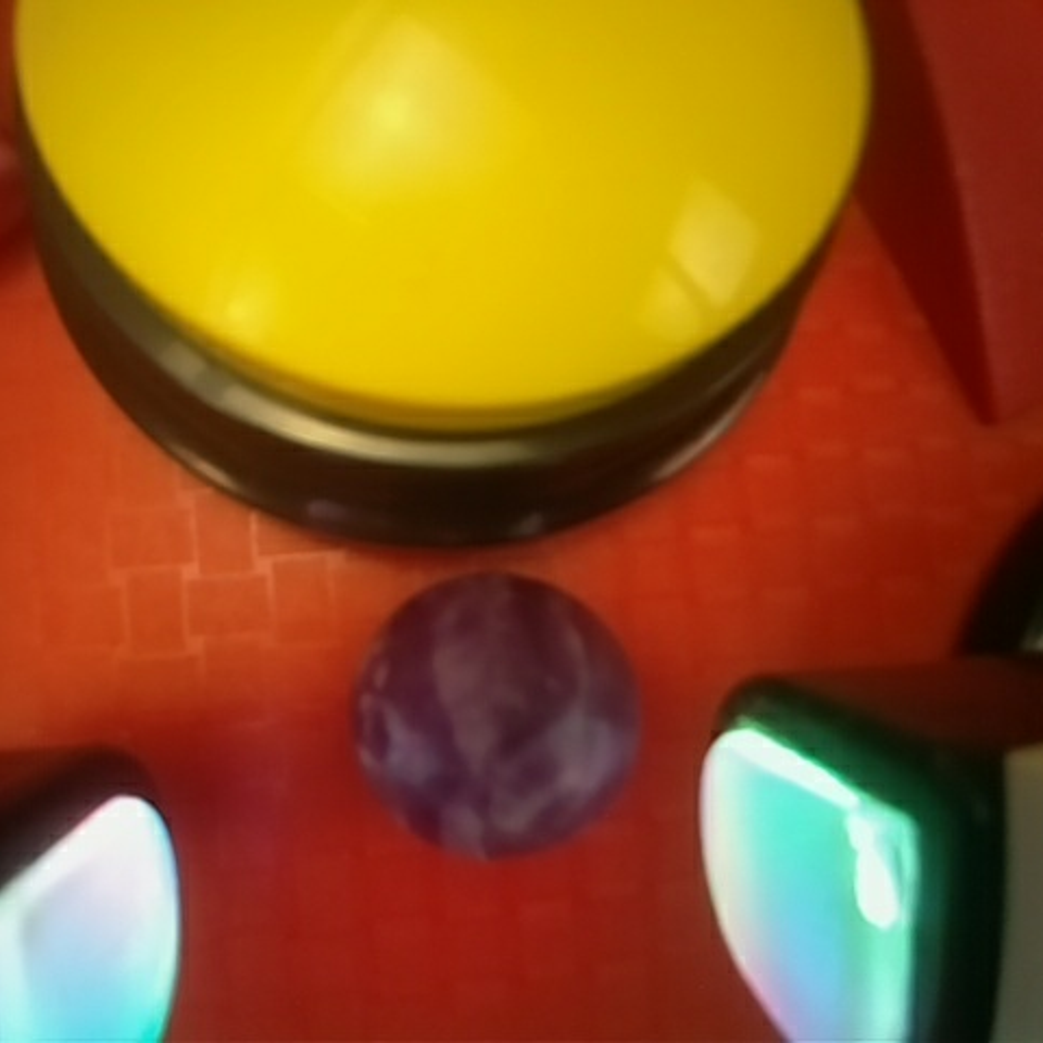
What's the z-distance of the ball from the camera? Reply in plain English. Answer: Estimated at 58 millimeters.
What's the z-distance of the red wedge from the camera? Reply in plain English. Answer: Estimated at 82 millimeters.
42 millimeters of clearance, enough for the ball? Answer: Yes.
